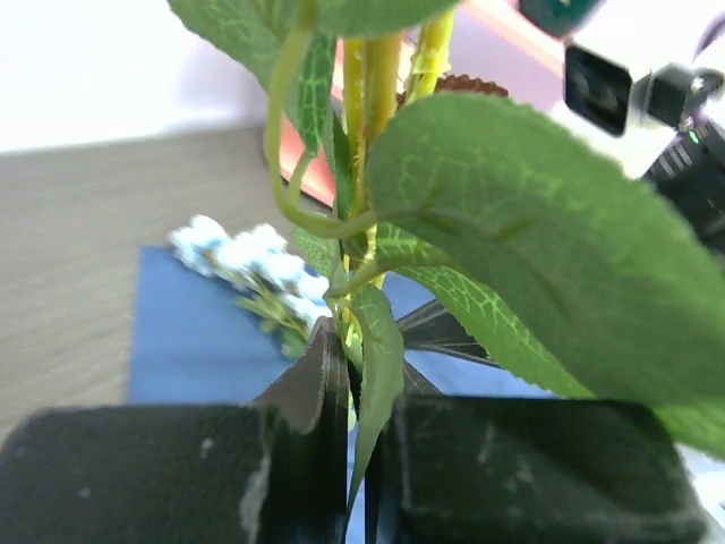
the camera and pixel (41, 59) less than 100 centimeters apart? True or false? true
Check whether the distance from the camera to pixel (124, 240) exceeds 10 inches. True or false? true
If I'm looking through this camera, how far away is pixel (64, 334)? Depth: 43.1 centimeters.
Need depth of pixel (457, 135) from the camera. Somewhere near 5.9 centimeters.
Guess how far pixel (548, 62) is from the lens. I'd estimate 49.0 centimeters.
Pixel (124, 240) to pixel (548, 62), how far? Straight line: 52.6 centimeters.
